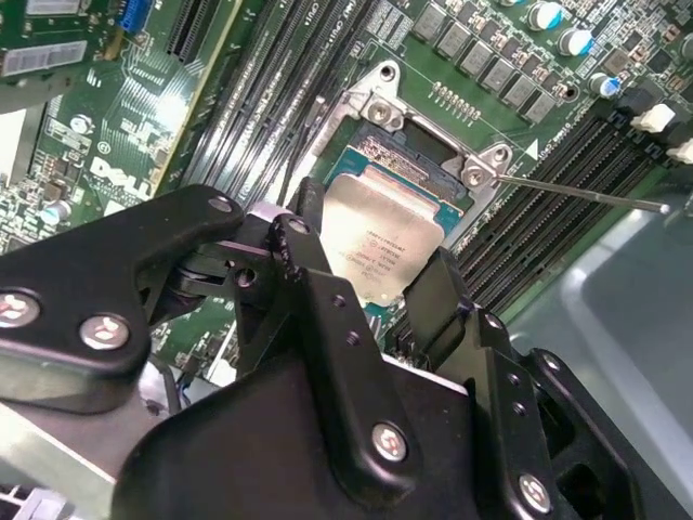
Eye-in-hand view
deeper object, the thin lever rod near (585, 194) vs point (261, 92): Point (261, 92).
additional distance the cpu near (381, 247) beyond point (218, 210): 4 cm.
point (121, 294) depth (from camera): 7 cm.
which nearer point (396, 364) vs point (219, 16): Point (396, 364).
